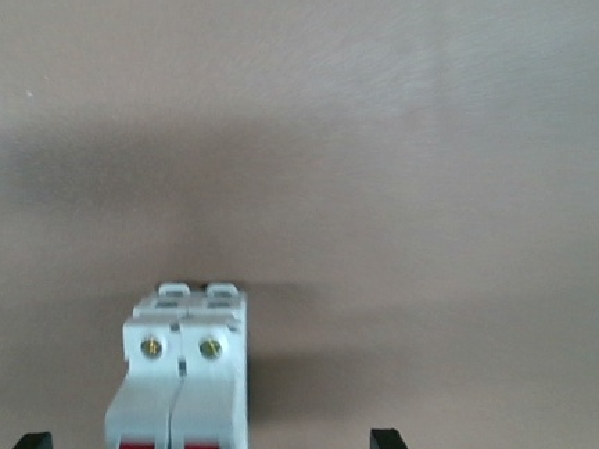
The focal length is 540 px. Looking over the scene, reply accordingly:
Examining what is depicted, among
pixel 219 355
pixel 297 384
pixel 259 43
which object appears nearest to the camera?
pixel 219 355

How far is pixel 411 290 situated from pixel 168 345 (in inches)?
3.80

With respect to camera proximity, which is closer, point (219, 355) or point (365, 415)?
point (219, 355)

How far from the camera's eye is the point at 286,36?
7.43 inches

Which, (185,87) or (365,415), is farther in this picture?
(365,415)

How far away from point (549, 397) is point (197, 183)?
0.16 meters

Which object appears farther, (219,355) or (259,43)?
(259,43)

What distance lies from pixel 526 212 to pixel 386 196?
0.05m

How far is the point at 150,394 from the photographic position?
15.3cm

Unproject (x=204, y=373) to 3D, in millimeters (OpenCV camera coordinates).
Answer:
(-29, 46, 162)

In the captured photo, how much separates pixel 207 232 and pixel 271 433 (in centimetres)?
8.9

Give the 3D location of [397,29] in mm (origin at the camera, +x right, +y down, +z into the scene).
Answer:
(33, -67, 190)

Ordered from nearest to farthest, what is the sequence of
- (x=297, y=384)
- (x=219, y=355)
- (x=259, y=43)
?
(x=219, y=355) → (x=259, y=43) → (x=297, y=384)

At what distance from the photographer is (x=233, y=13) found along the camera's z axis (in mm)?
186

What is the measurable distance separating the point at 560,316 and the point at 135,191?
0.555 feet

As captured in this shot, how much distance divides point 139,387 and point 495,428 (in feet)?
0.49

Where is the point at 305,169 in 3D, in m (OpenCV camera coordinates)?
(0.002, -0.020, 0.198)

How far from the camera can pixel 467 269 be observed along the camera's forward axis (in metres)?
0.21

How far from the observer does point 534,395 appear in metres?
0.22

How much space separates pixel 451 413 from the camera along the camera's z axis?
22.1cm

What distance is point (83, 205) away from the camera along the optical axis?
7.73 inches

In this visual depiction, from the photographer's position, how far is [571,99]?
0.20m

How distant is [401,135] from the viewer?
197 mm
